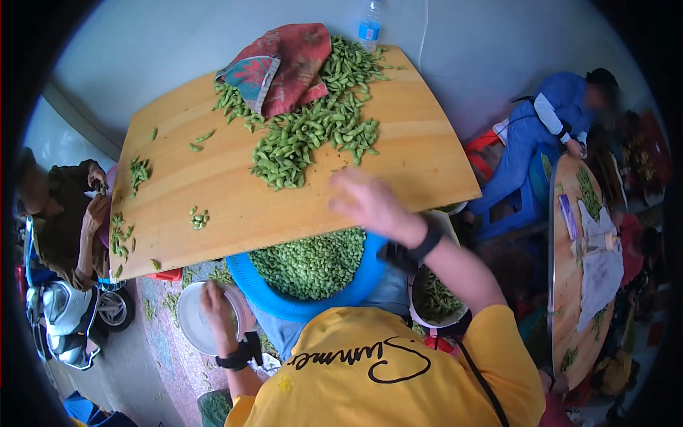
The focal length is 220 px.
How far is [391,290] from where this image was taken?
1.766ft

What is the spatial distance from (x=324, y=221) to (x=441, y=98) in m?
1.301

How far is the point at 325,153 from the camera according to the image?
0.425 meters

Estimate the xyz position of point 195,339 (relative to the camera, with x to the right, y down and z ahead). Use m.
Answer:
(-0.595, 0.433, 0.627)

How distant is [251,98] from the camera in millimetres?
377

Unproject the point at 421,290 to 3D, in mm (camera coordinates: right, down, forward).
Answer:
(312, 249, 842)

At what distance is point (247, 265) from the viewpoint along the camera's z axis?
1.776ft

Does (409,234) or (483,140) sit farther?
(483,140)

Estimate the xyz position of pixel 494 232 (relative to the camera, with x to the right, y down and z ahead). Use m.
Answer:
(0.863, 0.015, 1.062)

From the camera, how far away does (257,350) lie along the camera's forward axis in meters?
0.355

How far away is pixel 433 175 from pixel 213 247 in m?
0.482

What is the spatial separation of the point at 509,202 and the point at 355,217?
1519 mm

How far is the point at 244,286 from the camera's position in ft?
1.573

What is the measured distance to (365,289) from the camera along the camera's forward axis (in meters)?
0.527

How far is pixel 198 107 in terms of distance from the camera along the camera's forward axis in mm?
421

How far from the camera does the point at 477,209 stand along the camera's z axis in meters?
1.139

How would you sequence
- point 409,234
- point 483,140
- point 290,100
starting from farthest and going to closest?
point 483,140, point 290,100, point 409,234

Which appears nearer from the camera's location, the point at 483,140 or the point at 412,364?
the point at 412,364

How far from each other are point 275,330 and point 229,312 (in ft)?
0.689

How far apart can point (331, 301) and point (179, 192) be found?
0.477 meters

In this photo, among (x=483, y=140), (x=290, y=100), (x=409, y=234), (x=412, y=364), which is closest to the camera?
(x=412, y=364)

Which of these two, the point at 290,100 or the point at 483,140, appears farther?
the point at 483,140

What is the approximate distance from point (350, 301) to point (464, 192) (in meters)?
0.383
